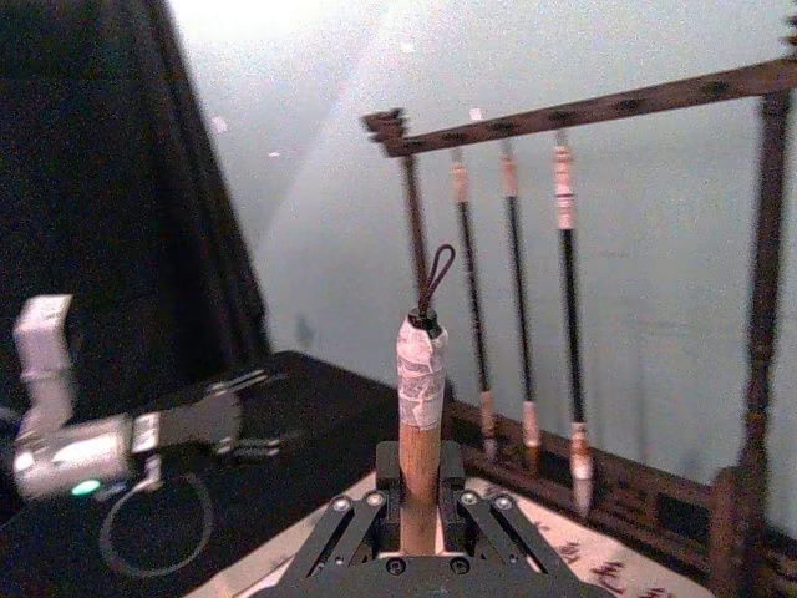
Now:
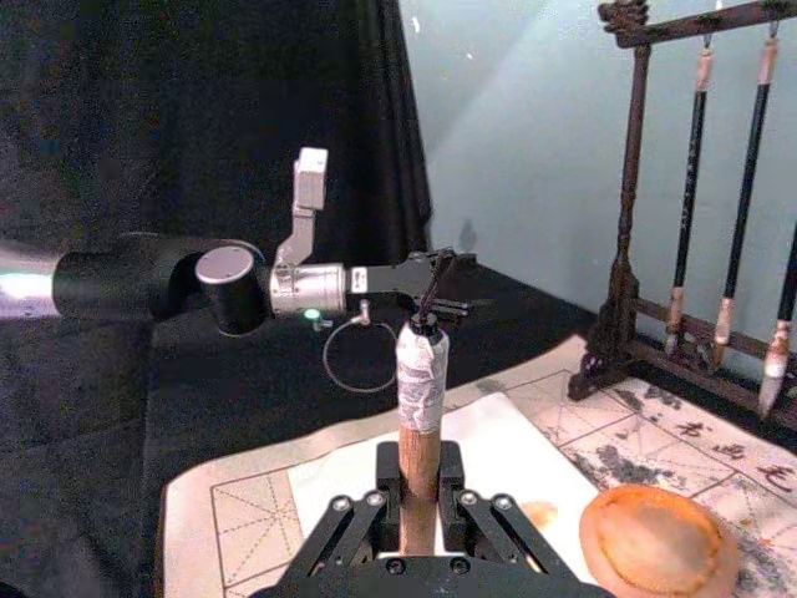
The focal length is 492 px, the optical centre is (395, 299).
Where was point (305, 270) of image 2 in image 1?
[70, 435]
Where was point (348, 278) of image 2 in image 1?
[130, 433]
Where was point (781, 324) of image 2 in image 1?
[577, 426]
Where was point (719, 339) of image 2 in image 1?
[530, 442]
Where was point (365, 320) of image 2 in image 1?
[154, 483]
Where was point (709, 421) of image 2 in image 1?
[546, 519]
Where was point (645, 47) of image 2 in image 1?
[409, 158]
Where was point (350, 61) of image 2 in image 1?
[153, 164]
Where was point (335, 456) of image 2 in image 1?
out of view
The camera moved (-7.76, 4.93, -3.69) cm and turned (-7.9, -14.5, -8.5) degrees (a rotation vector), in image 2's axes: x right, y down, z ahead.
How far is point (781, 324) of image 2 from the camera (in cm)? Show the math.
Same point in image 1: (577, 426)
Lens distortion: small
With the camera's turn undone = (577, 426) rotated by (7.9, 14.5, 8.5) degrees = (708, 405)
Disparity in y = 405 - 324 = 81 px
Pixels from centre = 405 - 299 = 106 px
Depth = (focal length × move down - pixels from centre × move ahead) / disparity = (492 × 4.93 - 106 × (-3.69)) / 81 = (2425.56 - (-391.14)) / 81 = 2816.7 / 81 = 34.8 cm
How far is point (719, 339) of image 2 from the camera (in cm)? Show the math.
Same point in image 1: (530, 442)
Lens distortion: small
With the camera's turn undone = (530, 442) rotated by (7.9, 14.5, 8.5) degrees = (649, 410)
Disparity in y = 410 - 339 = 71 px
Pixels from centre = 410 - 299 = 111 px
Depth = (focal length × move down - pixels from centre × move ahead) / disparity = (492 × 4.93 - 111 × (-3.69)) / 71 = (2425.56 - (-409.59)) / 71 = 2835.15 / 71 = 39.9 cm
